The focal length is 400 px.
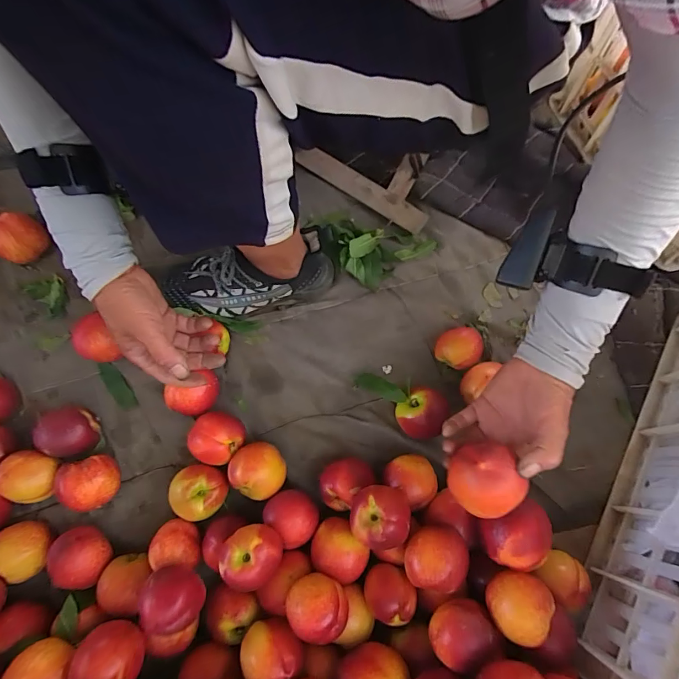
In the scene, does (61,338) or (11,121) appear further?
(61,338)

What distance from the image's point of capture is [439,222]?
0.60 metres

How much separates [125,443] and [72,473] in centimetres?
7.2

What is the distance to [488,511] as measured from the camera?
1.038 ft

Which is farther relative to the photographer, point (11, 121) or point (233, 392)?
point (233, 392)

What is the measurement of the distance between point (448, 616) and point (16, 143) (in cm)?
54.6

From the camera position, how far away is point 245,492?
445 mm

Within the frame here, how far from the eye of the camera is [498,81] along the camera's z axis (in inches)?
11.98

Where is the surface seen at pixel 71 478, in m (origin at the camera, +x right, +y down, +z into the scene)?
(-0.300, 0.158, 0.429)

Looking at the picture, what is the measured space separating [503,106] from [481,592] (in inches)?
18.36

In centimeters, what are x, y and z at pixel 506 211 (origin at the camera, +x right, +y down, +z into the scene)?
(24.5, -18.3, 59.9)

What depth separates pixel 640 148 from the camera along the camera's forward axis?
276 mm

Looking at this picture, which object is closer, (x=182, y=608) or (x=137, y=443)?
(x=182, y=608)

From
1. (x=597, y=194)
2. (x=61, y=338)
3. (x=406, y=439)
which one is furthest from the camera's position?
(x=61, y=338)

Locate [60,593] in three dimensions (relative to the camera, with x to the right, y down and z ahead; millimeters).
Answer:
(-317, 290, 424)

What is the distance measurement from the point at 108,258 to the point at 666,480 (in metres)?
0.61

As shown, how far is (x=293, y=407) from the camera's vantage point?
513mm

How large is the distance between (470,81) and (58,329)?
56.1cm

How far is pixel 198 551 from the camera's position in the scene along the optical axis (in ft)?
1.40

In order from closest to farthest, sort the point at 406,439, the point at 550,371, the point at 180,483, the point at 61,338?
the point at 550,371, the point at 180,483, the point at 406,439, the point at 61,338

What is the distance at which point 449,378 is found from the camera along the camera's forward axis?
53.0 cm

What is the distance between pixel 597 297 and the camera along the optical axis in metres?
0.31

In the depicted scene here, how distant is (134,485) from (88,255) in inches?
11.29
